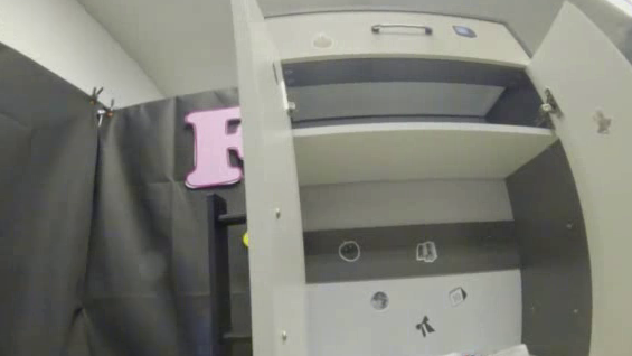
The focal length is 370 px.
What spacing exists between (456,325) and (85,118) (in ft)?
4.62

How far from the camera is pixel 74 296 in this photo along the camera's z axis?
857mm

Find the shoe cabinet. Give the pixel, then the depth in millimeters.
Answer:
[407, 40], 631 millimeters

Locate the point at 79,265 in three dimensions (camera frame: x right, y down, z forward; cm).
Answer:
(-73.9, 28.4, 91.6)

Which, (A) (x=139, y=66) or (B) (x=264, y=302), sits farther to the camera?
(A) (x=139, y=66)

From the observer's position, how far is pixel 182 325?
0.93 m

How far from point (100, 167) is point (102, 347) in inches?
28.26

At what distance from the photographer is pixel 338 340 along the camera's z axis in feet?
2.33

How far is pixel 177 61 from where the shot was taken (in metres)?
2.74

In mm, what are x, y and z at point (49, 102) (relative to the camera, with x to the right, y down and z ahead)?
(-838, -357, 943)

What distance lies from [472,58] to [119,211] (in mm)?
1111

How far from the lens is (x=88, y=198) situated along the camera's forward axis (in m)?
1.04

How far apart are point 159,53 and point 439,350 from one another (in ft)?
9.53

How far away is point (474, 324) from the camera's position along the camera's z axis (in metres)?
0.71

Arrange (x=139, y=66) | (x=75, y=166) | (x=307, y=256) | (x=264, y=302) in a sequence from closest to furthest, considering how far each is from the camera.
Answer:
(x=264, y=302), (x=307, y=256), (x=75, y=166), (x=139, y=66)

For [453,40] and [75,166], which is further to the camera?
[75,166]

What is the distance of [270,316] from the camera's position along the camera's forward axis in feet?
0.69

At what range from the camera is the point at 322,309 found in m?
0.74
